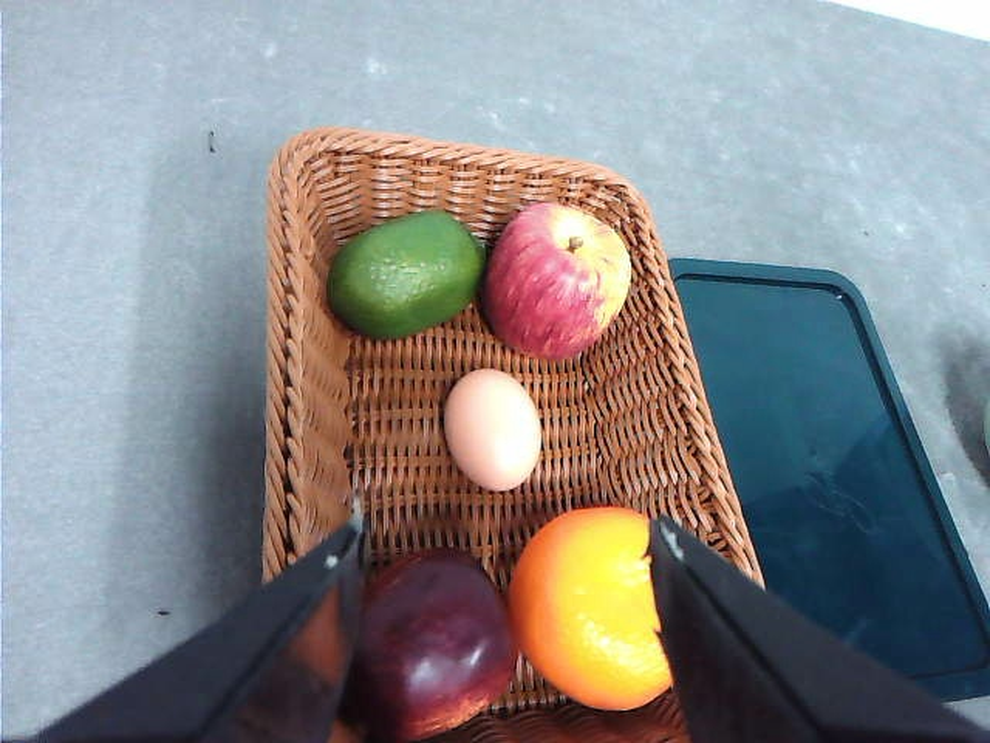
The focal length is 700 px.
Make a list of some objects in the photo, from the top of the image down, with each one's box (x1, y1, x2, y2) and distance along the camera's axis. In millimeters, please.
brown wicker basket: [263, 128, 760, 741], 357 mm
red apple: [483, 203, 631, 359], 324 mm
green avocado: [328, 211, 486, 339], 318 mm
dark teal tray: [671, 260, 990, 700], 405 mm
brown egg: [444, 368, 541, 491], 313 mm
orange fruit: [509, 508, 671, 710], 264 mm
red apple: [350, 550, 518, 741], 239 mm

